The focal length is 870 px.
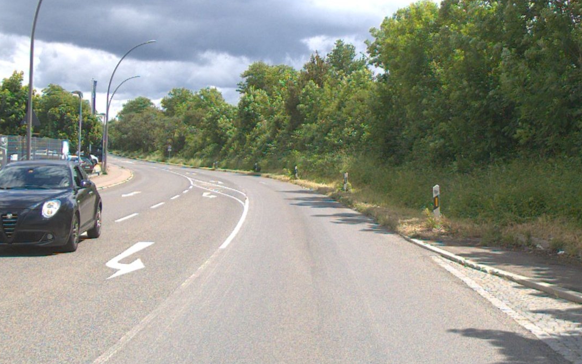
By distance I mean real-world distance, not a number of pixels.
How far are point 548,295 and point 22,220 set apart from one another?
8241 millimetres

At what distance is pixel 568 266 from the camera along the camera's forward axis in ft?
42.0

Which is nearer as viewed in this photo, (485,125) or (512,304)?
(512,304)

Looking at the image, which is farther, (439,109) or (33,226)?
(439,109)

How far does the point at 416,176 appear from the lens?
28952mm

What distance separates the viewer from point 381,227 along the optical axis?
20786mm

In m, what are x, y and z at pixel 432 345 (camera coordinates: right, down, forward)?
(1.20, 1.31, 7.31)

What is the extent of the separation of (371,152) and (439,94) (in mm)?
17266

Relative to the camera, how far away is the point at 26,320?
832cm

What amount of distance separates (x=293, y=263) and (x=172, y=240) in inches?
167

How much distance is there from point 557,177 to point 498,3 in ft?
28.8

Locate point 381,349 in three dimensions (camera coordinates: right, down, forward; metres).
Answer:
(0.76, 1.33, 7.26)

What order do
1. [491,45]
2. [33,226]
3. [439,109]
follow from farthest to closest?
[439,109]
[491,45]
[33,226]

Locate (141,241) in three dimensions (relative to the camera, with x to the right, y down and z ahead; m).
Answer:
(-2.74, 1.05, 16.23)

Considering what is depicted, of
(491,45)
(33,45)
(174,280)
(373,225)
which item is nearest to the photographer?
(174,280)

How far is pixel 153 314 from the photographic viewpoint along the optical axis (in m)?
8.91

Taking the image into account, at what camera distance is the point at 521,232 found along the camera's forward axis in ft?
56.9

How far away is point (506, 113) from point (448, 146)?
6.36 feet

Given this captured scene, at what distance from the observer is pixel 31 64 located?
3597cm

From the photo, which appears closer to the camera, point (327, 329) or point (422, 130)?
point (327, 329)

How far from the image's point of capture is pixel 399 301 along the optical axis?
9.74 m

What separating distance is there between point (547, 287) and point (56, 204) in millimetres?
7834

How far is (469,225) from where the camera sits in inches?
722
